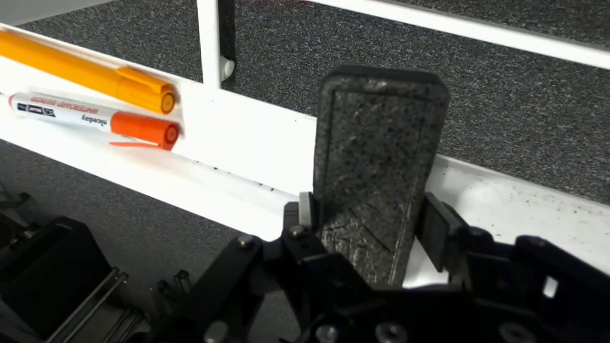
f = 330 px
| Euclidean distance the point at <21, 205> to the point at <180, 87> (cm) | 297.1 |
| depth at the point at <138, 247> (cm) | 216.2 |
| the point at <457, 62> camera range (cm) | 84.8 |
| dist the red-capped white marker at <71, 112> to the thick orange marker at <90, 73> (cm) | 4.1 |
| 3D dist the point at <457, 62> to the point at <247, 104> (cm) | 83.4 |
